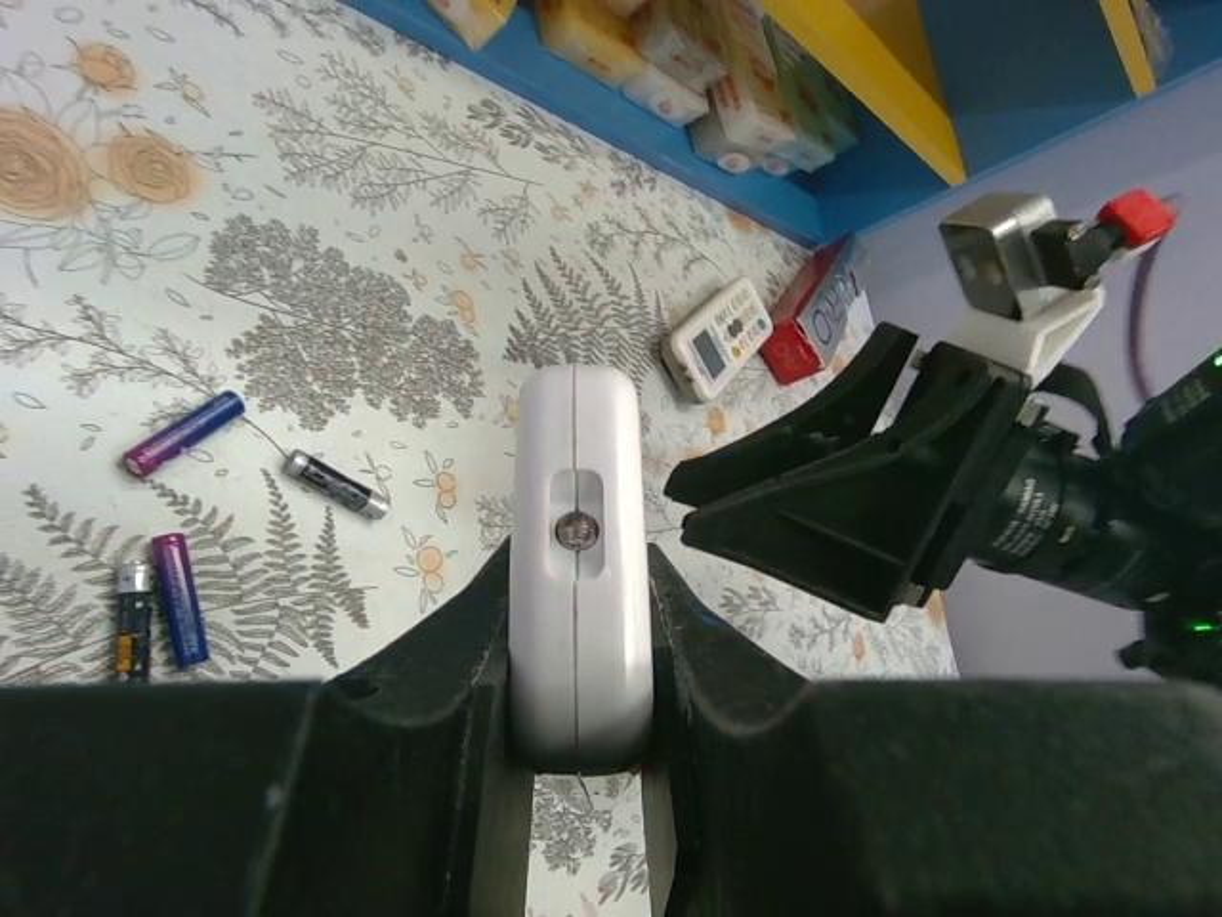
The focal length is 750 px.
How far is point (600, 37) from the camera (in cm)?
45.6
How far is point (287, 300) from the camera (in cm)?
30.1
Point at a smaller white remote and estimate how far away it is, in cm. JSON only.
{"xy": [728, 329], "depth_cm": 51.0}
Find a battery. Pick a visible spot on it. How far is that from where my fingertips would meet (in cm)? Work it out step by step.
Where the fingertips would meet: at (589, 556), depth ~ 14.9 cm
Battery: at (176, 581), depth ~ 23.7 cm
Forward = object depth - fingertip depth = 23.7 - 14.9 = 8.8 cm
Right of the fingertips ~ -13.2 cm
Down from the fingertips ~ 1.9 cm
Straight-line distance = sqrt(forward**2 + right**2 + down**2) = sqrt(8.8**2 + (-13.2)**2 + 1.9**2) = 16.0 cm
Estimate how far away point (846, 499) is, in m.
0.27
